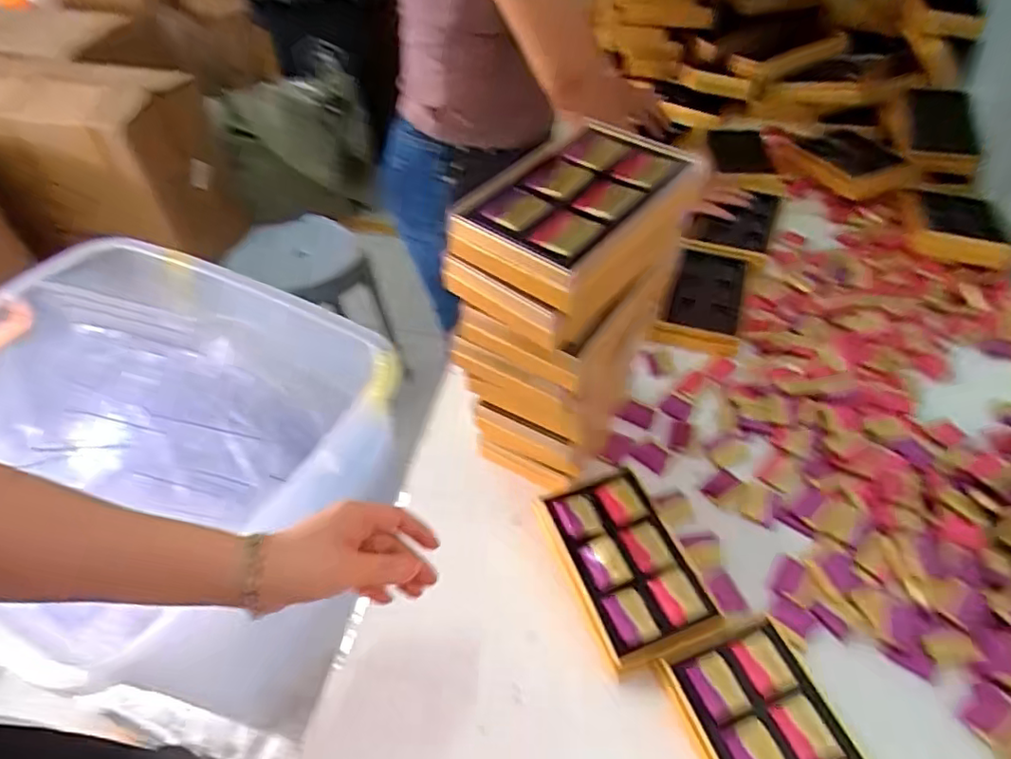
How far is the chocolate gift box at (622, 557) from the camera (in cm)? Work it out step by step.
Endpoints: (586, 481), (669, 652)
Actual size ≈ 17.2 cm
Size in the image = sqrt((669 - 586)^2 + (652 - 481)^2) = 190 px
Focal length ≈ 600 px
Distance = focal length * actual size / size in the image = 600 * 17.2 / 190 = 54.3 cm
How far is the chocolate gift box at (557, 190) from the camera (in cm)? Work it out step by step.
Endpoints: (447, 249), (702, 161)
Actual size ≈ 19.5 cm
Size in the image = sqrt((702 - 447)^2 + (249 - 161)^2) = 270 px
Distance = focal length * actual size / size in the image = 600 * 19.5 / 270 = 43.3 cm
